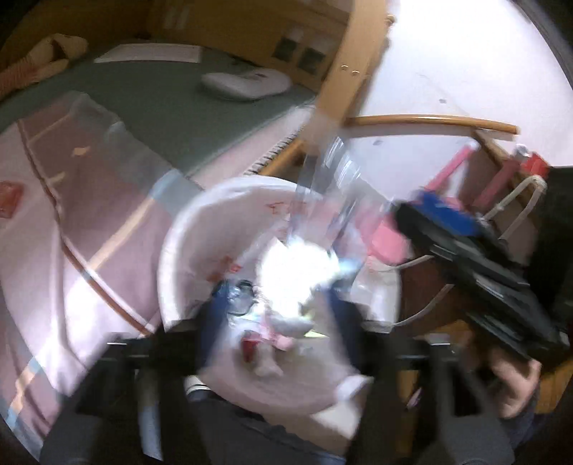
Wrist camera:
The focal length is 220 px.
**Question:** Could you figure out which of the point at 376,66 and the point at 257,81 is farther away?
**Answer:** the point at 376,66

**Question:** Give the 3D distance separating the point at 361,362 and the point at 162,282.
**Answer:** about 15.1 cm

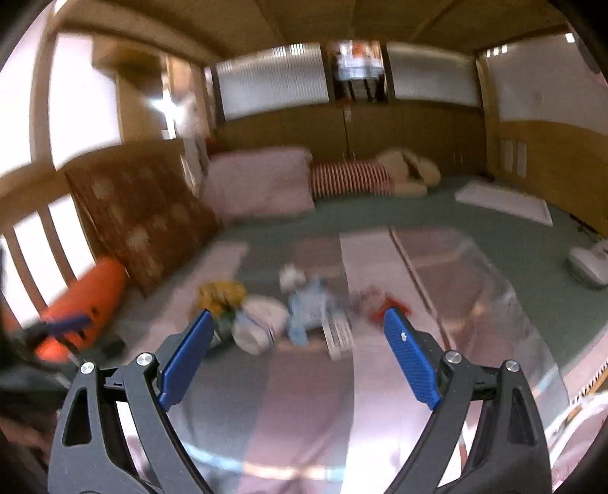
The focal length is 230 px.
**Question:** Could you figure out which of the point at 212,131 and the point at 221,57 is farther away?
**Answer:** the point at 212,131

**Question:** Give the 3D distance separating the point at 247,268 and the point at 409,114.
**Answer:** about 132.1 cm

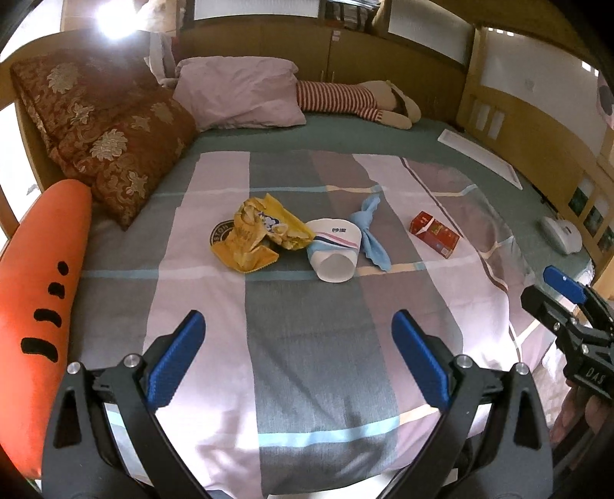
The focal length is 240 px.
**Question:** Could you figure out which of the point at 422,104 and the point at 321,205 is farther away?
**Answer:** the point at 422,104

**Question:** Give the 3D distance separating the point at 408,245 and the point at 422,104.
**Answer:** about 142.3 cm

